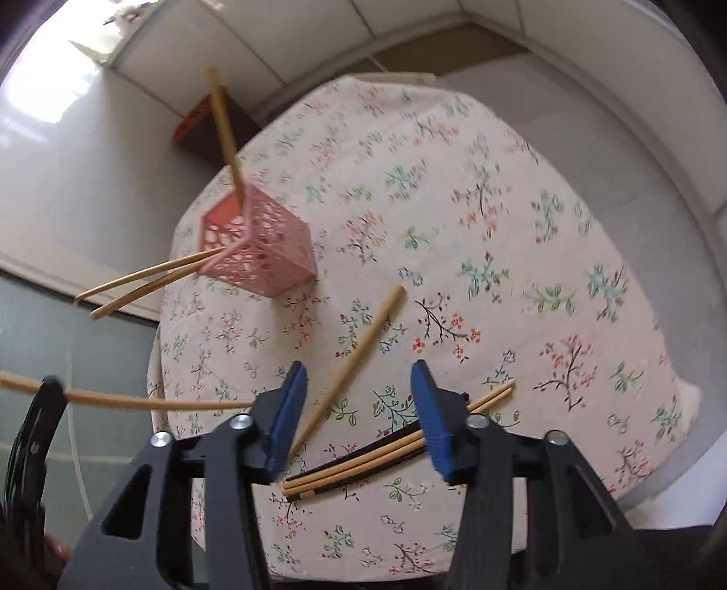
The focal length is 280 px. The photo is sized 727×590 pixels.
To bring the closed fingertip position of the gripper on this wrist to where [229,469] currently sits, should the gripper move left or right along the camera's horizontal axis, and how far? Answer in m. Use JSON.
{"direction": "left", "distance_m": 0.034}

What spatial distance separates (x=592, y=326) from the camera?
0.521 feet

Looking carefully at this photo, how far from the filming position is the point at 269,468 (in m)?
0.064

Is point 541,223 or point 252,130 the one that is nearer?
point 541,223

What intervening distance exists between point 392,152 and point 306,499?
0.384 metres

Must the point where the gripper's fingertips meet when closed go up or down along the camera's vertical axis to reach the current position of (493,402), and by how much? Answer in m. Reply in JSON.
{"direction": "down", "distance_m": 0.039}

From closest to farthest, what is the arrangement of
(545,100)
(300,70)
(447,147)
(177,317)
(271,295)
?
1. (447,147)
2. (271,295)
3. (177,317)
4. (545,100)
5. (300,70)

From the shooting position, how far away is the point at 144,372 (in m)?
0.395

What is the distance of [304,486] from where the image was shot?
0.740ft

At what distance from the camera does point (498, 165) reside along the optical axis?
0.226 metres

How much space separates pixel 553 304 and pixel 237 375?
0.333 meters

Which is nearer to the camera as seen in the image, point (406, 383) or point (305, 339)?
point (406, 383)

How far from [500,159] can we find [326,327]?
241 millimetres

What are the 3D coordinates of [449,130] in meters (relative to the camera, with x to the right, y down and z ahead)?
(0.101, -0.190, 0.261)

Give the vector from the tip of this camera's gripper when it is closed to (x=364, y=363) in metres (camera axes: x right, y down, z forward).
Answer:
(0.004, 0.018, 0.110)

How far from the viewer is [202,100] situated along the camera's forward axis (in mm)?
744

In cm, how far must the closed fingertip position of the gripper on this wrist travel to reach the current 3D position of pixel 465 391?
10.9

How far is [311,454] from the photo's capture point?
0.781 feet

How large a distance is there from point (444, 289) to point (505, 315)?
56 millimetres

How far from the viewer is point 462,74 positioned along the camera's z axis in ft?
1.976

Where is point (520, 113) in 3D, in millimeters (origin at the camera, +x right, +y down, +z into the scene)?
(403, -464, 494)

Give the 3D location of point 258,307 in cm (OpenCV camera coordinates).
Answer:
(-11.8, 0.9, 31.7)

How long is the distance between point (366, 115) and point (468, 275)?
26.7cm

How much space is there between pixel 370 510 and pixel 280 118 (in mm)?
557

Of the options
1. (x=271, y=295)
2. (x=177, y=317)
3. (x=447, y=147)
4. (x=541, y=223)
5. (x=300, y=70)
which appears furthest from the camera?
(x=300, y=70)

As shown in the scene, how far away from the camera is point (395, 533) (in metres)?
0.181

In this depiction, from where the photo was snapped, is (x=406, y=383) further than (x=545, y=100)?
No
